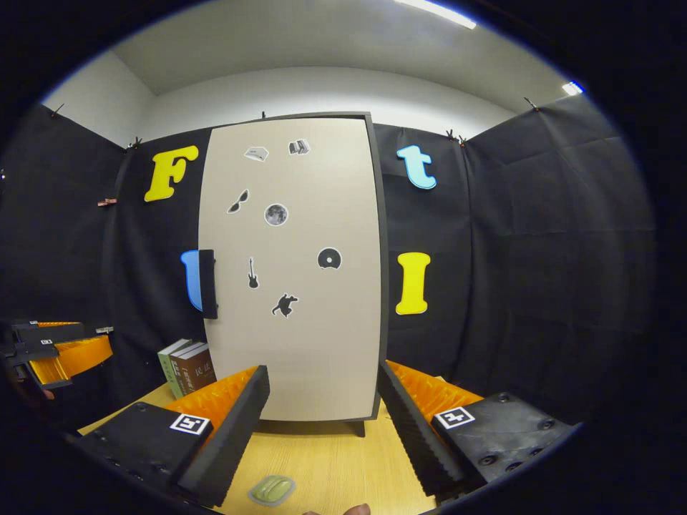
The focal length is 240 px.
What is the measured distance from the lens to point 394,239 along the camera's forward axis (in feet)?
3.042

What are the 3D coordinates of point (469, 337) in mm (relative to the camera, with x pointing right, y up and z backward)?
(564, -385, -845)

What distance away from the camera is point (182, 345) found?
0.520 meters

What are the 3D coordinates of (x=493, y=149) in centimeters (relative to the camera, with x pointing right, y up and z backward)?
(63.4, 49.9, -70.0)

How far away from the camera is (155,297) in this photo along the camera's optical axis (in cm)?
74.6

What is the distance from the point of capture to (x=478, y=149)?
78.9cm

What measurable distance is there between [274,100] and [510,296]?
162.4 cm

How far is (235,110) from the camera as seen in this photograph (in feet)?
3.186

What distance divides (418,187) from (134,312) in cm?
144.3

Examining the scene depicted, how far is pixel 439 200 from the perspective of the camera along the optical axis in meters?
0.957

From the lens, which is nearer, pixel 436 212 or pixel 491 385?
pixel 491 385

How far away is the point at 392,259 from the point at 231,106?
1325mm

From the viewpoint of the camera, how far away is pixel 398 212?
3.086ft

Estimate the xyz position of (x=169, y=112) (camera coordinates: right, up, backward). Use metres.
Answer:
(-0.987, 1.013, -0.801)

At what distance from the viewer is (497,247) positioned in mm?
754

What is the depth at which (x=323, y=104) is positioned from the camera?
105.9 centimetres

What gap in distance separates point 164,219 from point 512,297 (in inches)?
56.05

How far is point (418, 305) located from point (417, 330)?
130 mm

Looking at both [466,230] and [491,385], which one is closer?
[491,385]

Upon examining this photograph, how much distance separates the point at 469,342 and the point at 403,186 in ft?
2.704
